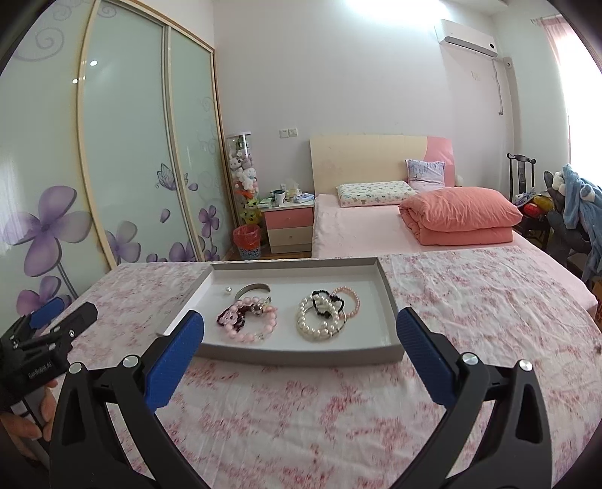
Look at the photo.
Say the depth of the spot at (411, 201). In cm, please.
~127.0 cm

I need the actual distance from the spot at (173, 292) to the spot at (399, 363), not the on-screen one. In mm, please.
~422 mm

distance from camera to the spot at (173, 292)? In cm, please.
~41.6 cm

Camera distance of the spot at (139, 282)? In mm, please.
~463 mm

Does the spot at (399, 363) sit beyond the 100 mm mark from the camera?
Yes

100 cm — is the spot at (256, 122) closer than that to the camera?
No

